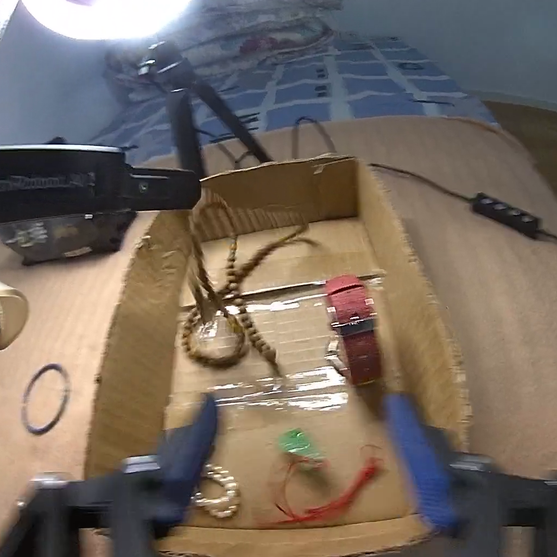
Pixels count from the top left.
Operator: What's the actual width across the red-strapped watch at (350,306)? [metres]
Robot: Maybe 0.02 m.
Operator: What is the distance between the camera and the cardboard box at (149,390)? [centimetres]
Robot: The cardboard box at (149,390) sits about 19 cm away.
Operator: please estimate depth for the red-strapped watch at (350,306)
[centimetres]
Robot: Roughly 16 cm from the viewpoint.
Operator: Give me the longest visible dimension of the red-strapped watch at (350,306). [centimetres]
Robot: 6 cm.
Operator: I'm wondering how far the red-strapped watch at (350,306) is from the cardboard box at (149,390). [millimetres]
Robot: approx 135 mm
